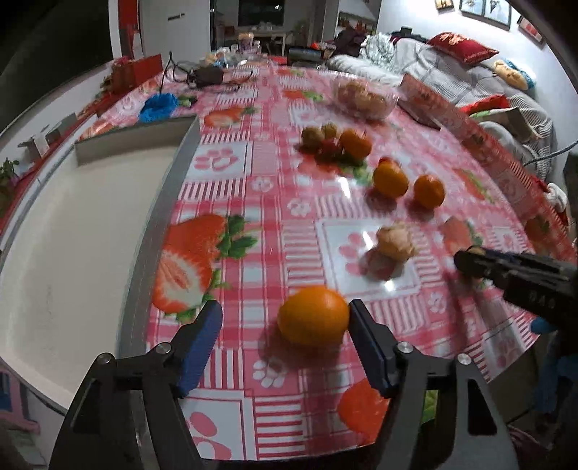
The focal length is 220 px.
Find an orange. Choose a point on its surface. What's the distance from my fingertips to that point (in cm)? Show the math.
Where the fingertips would meet: at (283, 304), depth ~ 13.1 cm
Orange: at (314, 317), depth ~ 10.0 cm
Ahead = object depth - fingertip depth = 10.0 - 13.1 = -3.1 cm
Right of the fingertips ~ 1.5 cm
Down from the fingertips ~ -0.2 cm
Distance = sqrt(ahead**2 + right**2 + down**2) = sqrt((-3.1)**2 + 1.5**2 + (-0.2)**2) = 3.4 cm
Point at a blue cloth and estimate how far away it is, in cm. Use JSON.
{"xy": [159, 106], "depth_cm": 28.9}
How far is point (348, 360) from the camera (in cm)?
11.4
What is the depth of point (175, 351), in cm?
7.0
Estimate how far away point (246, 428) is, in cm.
8.8
